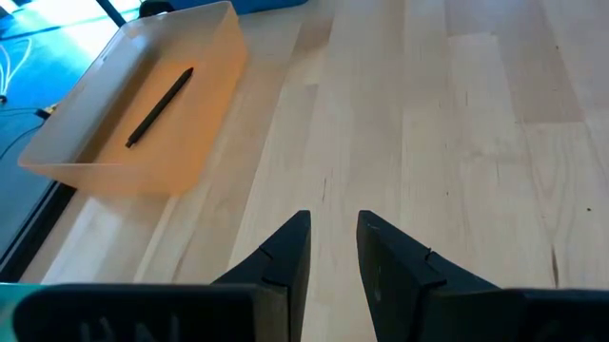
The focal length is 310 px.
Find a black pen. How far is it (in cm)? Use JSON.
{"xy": [136, 136], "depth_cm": 39.0}
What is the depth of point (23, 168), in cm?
32.4
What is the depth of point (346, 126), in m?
0.313
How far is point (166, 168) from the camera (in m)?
0.292
